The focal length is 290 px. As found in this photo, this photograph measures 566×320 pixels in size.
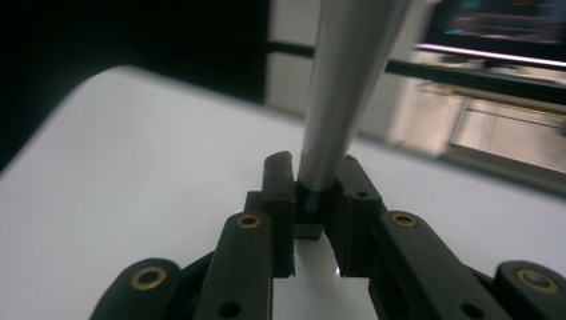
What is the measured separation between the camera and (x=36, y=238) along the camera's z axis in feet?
0.509

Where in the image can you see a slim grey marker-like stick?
(334, 100)

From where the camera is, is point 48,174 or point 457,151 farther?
point 457,151

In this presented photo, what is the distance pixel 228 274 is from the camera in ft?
0.179

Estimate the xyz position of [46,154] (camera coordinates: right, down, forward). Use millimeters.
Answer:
(-153, -4, 186)

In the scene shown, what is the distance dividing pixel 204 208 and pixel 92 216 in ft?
0.219

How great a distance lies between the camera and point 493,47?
1.184 metres

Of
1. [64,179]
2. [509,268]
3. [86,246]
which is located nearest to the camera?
[509,268]

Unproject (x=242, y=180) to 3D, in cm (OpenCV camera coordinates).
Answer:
(-1.9, 1.0, 13.5)

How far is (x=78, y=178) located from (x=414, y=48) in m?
1.405

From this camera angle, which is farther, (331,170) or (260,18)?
(260,18)

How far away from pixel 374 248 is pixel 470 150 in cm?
154.9

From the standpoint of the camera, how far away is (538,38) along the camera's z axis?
43.99 inches

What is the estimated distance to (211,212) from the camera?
132 mm

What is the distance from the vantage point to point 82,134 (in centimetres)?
18.5

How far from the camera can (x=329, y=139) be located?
0.066 m

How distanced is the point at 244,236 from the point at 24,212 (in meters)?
0.174

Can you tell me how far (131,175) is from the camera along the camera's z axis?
0.157 m
